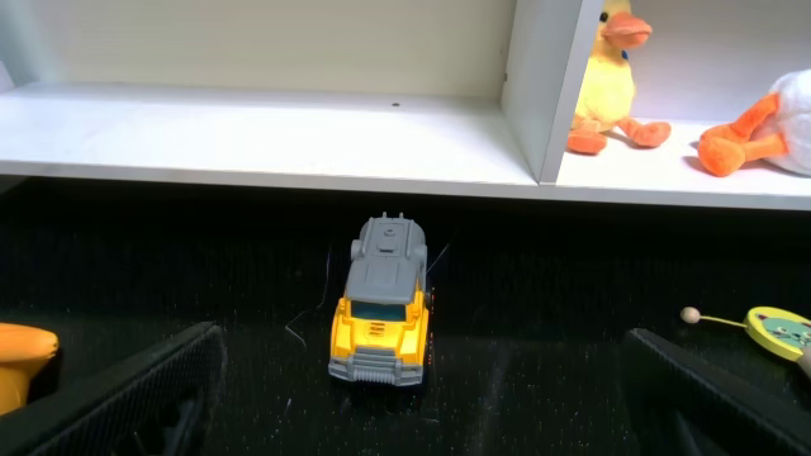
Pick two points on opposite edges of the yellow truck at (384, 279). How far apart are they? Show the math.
Real size ≈ 11.2 cm
Edge pixels: (375, 381), (390, 218)
Size in pixels = √((390 − 375)² + (381 − 218)²) = 164 px
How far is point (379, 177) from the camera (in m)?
0.304
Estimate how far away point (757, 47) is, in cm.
39.3
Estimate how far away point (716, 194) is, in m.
0.298
